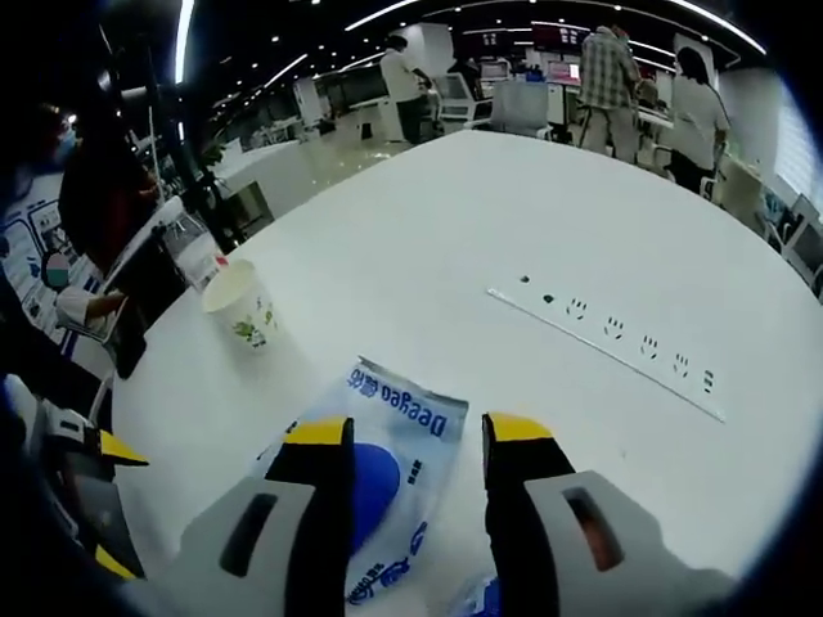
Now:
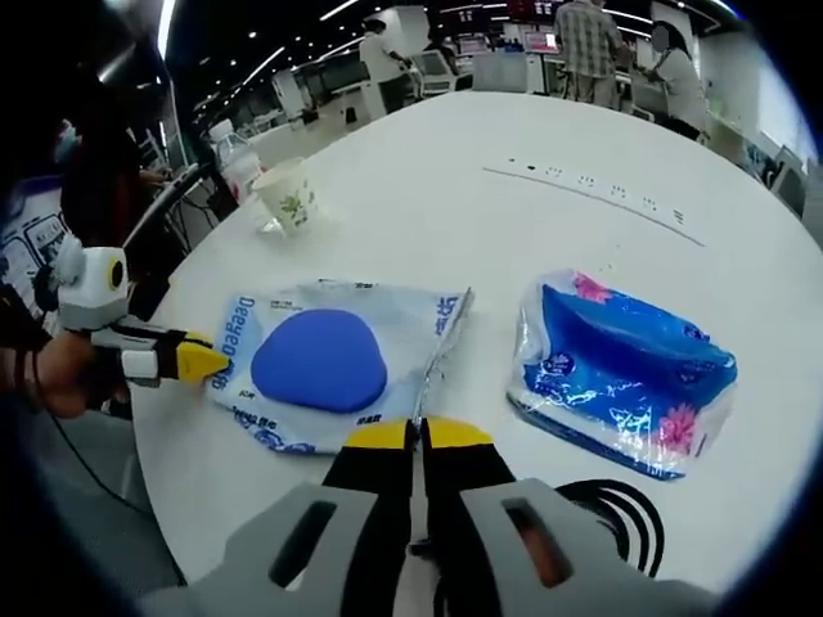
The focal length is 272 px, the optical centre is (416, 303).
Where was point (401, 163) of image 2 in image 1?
[387, 259]
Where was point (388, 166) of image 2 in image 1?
[371, 259]
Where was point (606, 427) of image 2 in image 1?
out of view
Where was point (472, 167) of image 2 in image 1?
[471, 288]
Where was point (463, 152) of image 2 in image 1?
[465, 251]
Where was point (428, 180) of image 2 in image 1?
[412, 305]
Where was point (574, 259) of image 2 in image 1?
hidden
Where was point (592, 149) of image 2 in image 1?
[625, 254]
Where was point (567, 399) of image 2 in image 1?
out of view
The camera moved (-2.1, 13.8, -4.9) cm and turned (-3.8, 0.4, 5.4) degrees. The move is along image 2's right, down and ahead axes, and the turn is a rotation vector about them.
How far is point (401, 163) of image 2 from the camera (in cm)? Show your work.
Match in image 1: (387, 259)
Lens distortion: too large to triangulate
Estimated depth ≈ 36.8 cm
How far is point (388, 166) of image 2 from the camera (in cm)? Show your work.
Match in image 1: (371, 259)
Lens distortion: too large to triangulate
Estimated depth ≈ 37.4 cm
